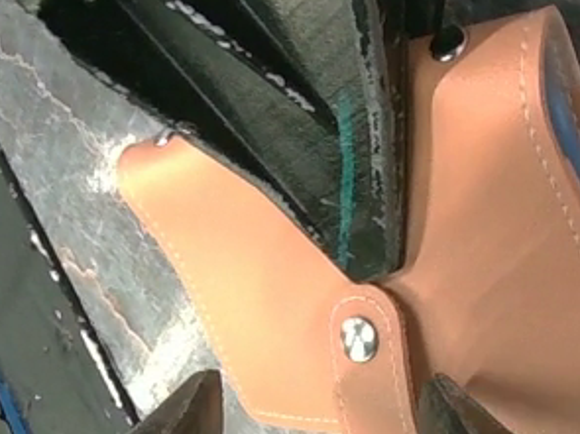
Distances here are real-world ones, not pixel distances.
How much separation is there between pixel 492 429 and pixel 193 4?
7.9cm

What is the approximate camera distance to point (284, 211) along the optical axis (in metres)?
0.151

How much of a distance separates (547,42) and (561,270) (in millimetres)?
37

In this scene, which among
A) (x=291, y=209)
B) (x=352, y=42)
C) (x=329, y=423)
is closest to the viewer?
(x=352, y=42)

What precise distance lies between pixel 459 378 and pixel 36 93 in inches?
7.89

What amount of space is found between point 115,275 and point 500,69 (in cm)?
16.6

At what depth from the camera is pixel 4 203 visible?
0.986 ft

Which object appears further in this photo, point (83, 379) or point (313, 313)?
point (83, 379)

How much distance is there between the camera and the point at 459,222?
0.444ft

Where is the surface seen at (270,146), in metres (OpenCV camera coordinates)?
(-0.003, -0.013, 0.142)

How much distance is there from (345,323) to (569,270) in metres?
0.049

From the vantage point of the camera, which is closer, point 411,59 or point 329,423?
point 411,59

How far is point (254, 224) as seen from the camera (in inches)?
6.46

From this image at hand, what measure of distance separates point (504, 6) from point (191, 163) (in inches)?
2.83

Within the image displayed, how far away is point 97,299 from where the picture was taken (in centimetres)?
26.0

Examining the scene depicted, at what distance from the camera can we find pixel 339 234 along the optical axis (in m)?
0.147

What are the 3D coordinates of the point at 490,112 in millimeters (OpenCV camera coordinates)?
(31, -16, 121)

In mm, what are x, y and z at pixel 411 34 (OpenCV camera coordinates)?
(20, -30, 131)

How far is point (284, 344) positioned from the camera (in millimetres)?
175

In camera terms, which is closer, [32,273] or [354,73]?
[354,73]

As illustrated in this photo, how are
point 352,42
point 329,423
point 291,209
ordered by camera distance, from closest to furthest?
point 352,42 < point 291,209 < point 329,423

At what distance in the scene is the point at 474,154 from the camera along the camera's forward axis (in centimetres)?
12.6

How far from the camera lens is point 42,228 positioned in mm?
286
